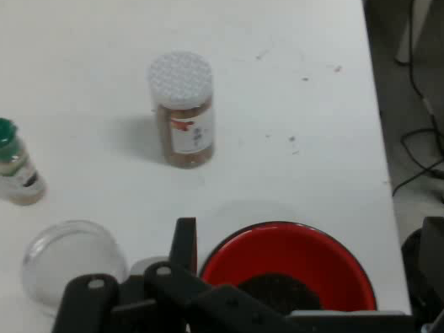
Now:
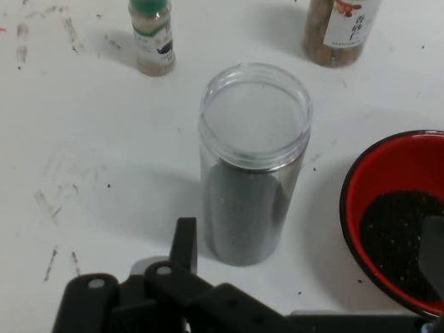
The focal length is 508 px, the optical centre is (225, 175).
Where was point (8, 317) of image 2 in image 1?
out of view
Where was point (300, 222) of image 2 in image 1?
hidden
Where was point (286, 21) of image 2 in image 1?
[146, 131]
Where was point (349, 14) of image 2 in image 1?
[186, 129]
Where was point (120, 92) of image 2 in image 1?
out of view
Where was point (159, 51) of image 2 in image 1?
[24, 184]
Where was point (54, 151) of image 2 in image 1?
out of view
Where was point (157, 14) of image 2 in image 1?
[14, 156]
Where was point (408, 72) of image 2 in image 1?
[256, 161]
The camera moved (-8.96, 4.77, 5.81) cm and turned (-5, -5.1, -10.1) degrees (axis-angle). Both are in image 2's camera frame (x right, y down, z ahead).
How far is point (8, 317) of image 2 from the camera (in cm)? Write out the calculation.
Match in image 1: out of view, so can't triangulate
Depth ≈ 38.9 cm
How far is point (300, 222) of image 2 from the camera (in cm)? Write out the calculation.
Match in image 1: hidden, so can't triangulate
Depth ≈ 43.3 cm
